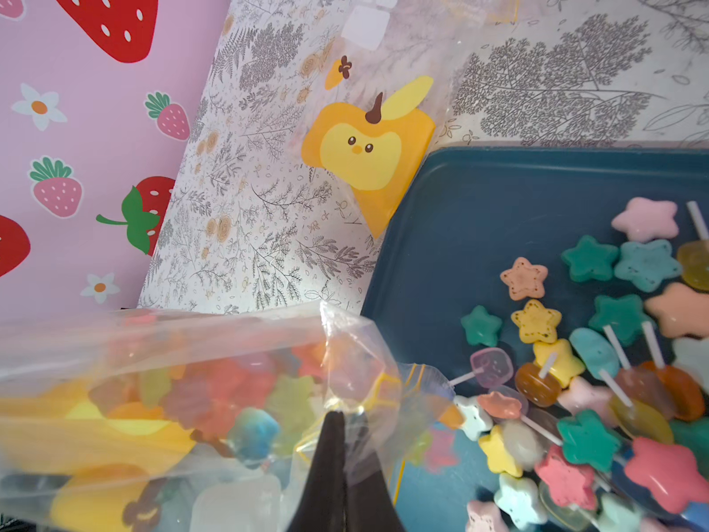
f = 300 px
camera to point (x=512, y=356) distance pls
I need it in inches.

7.3 in

Tell me the distance between the camera and point (x=522, y=411). I need it in inches.

6.7 in

How far from the camera would you say point (x=556, y=228) is (inches)?

7.4 in

is point (x=515, y=198) behind point (x=353, y=265) depth-wise

no

What distance is point (x=19, y=128) from the camera at (inches)?

18.1 in

I want to know how far point (x=666, y=142) is from the camera. I need it in inches.

6.6 in

